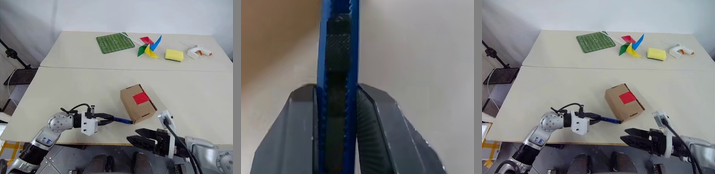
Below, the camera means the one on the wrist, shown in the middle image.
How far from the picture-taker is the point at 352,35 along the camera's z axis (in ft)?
0.334

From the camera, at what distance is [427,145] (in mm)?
69

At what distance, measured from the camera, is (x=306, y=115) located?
0.071 metres

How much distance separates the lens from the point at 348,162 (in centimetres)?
8.7

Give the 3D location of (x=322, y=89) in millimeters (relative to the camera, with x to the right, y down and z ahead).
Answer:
(-12, 1, 92)

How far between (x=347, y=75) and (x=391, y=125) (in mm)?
31

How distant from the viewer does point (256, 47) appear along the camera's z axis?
190 millimetres

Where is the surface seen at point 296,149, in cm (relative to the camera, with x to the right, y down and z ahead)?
(-1.4, 1.4, 6.2)

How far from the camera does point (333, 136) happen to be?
8.8 centimetres

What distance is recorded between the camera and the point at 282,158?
6.1 centimetres

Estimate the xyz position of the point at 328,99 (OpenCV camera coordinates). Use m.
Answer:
(-0.010, 0.004, 0.092)

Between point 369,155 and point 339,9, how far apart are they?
0.197ft

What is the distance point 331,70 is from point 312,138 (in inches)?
1.37

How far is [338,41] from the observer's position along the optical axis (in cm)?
10.0

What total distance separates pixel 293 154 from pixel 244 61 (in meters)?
0.152

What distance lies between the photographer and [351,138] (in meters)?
0.089
